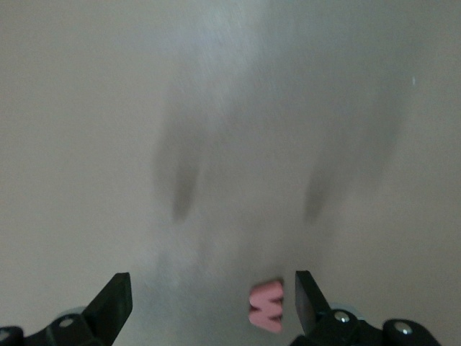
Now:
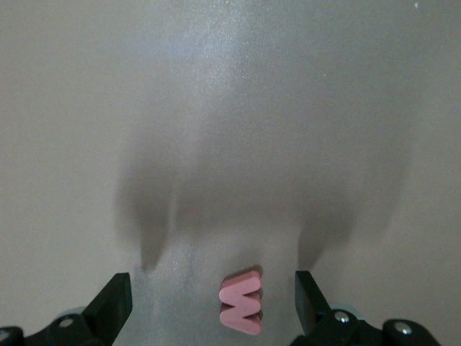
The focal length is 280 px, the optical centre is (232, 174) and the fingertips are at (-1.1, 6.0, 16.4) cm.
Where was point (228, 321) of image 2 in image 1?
[256, 321]
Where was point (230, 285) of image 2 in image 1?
[258, 292]
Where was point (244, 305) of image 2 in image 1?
[269, 309]
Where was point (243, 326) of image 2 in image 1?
[267, 325]
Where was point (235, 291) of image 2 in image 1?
[262, 297]
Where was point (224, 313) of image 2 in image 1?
[252, 314]
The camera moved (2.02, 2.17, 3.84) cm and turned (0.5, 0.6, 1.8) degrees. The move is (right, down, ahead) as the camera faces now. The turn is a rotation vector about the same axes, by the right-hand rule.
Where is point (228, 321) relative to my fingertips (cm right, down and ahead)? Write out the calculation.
Match in image 1: (256, 321)
Lens distortion: small
Corrected for the turn = (256, 321) rotated by (-0.5, -0.6, -1.8) degrees = (258, 323)
Parallax in x = 258 - 228 = 30 px
Pixels from centre = 258 - 232 = 26 px
Depth = (focal length * move right - pixels from centre * move ahead) / parallax = (280 * 2.02 - 26 * 3.84) / 30 = (565.6 - 99.84) / 30 = 465.76 / 30 = 15.5 cm
Right of the camera = (x - centre x) * depth / focal length = (228 - 232) * 15.5 / 280 = -0.2 cm
Down from the camera = (y - centre y) * depth / focal length = (321 - 174) * 15.5 / 280 = 8.1 cm
Offset = (right, down, depth) - fingertips = (-0.2, 8.1, 15.5) - (-1.1, 6.0, 16.4) = (0.9, 2.1, -0.9) cm
Between the fingers? no
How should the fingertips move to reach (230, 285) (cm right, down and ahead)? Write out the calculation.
Match in image 1: (258, 292)
Lens distortion: small
Corrected for the turn = (258, 292) rotated by (-0.5, -0.6, -1.8) degrees = (259, 294)
Parallax in x = 259 - 230 = 29 px
Pixels from centre = 259 - 232 = 27 px
Depth = (focal length * move right - pixels from centre * move ahead) / parallax = (280 * 2.02 - 27 * 3.84) / 29 = (565.6 - 103.68) / 29 = 461.92 / 29 = 15.9 cm
Right of the camera = (x - centre x) * depth / focal length = (230 - 232) * 15.9 / 280 = -0.1 cm
Down from the camera = (y - centre y) * depth / focal length = (285 - 174) * 15.9 / 280 = 6.3 cm
Offset = (right, down, depth) - fingertips = (-0.1, 6.3, 15.9) - (-1.1, 6.0, 16.4) = (1.0, 0.3, -0.5) cm
Between the fingers? yes
